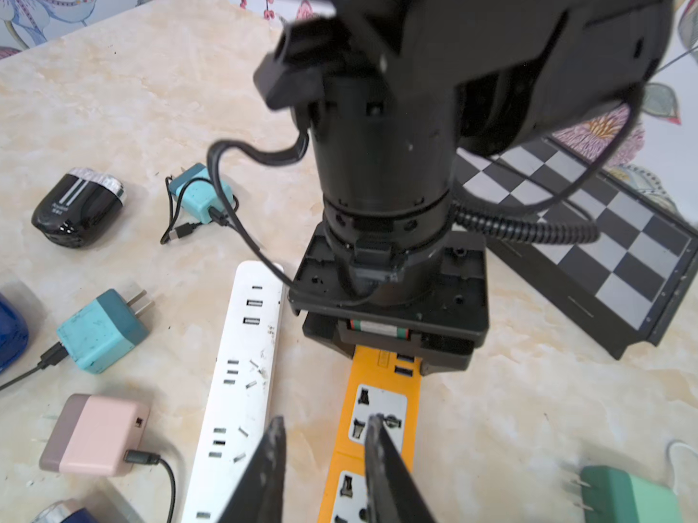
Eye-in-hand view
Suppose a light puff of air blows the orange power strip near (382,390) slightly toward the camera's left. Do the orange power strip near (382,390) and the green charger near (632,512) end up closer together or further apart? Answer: further apart
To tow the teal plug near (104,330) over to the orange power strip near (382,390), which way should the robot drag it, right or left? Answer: right
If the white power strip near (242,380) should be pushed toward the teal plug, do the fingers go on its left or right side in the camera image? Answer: right
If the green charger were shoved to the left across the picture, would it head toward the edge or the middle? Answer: the middle
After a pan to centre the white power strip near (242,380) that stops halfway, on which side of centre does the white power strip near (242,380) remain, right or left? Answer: left
